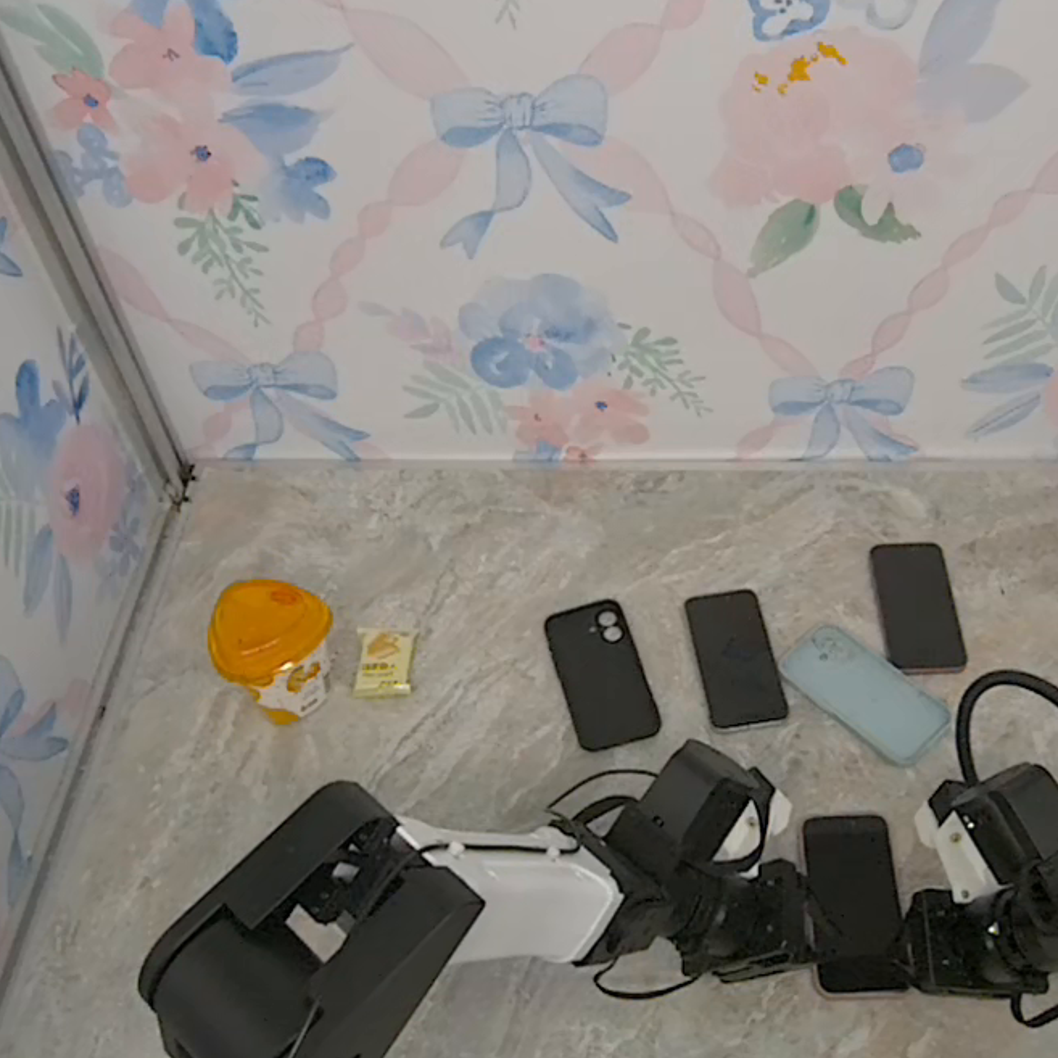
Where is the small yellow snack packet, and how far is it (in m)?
(385, 656), 1.069 m
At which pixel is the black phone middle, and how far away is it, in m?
(739, 672), 1.091 m
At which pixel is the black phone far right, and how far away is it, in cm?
(921, 632), 109.7 cm
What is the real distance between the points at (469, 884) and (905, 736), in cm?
57.6
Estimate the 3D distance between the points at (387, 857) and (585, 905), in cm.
15.4
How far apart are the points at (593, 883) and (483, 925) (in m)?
0.153
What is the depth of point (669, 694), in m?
1.063
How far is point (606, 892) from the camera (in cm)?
67.2
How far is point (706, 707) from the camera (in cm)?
104.7
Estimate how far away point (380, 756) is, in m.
1.024
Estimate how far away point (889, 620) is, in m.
1.106
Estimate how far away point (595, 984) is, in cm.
79.5
